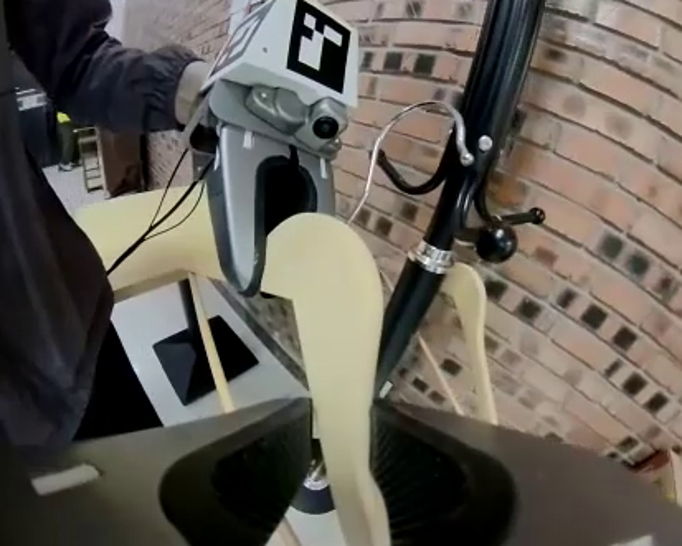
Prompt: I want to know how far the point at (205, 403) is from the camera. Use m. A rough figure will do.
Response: 0.97 metres.

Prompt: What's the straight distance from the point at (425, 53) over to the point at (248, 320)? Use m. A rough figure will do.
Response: 1.37 metres.

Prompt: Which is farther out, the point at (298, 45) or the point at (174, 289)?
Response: The point at (174, 289).

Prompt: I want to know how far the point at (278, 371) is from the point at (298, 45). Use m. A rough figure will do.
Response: 1.27 metres.

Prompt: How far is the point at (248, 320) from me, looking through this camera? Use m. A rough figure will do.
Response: 1.34 metres.

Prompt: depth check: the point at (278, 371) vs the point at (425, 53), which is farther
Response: The point at (278, 371).

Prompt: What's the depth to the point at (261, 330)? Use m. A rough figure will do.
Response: 1.26 metres.

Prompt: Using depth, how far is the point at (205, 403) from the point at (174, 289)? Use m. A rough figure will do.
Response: 0.81 metres.

